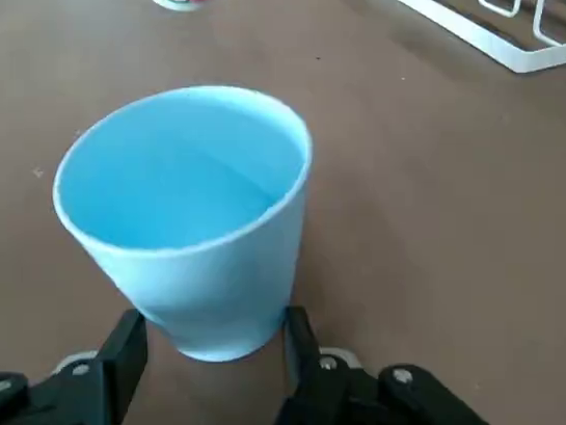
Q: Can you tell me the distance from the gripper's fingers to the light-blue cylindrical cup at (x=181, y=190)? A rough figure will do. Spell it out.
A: Five centimetres.
